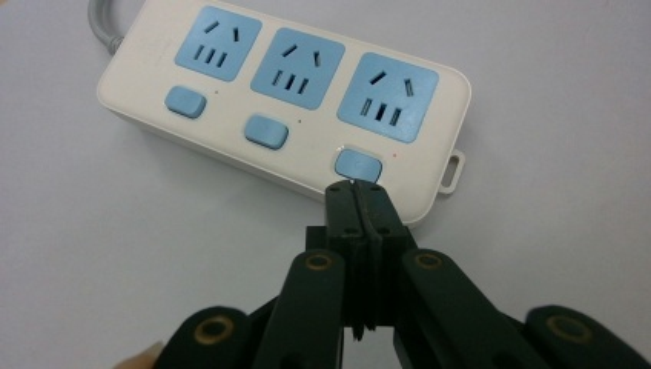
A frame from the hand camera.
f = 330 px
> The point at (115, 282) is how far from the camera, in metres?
Roughly 0.166 m.
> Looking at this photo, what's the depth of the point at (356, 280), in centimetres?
About 7.9 cm from the camera.
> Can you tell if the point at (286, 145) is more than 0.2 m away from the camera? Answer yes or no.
No
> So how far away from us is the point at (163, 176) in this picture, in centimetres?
Somewhere near 17.7 cm.
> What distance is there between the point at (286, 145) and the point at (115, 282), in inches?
I'd say 4.5 in.
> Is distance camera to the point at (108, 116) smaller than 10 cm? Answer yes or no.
No
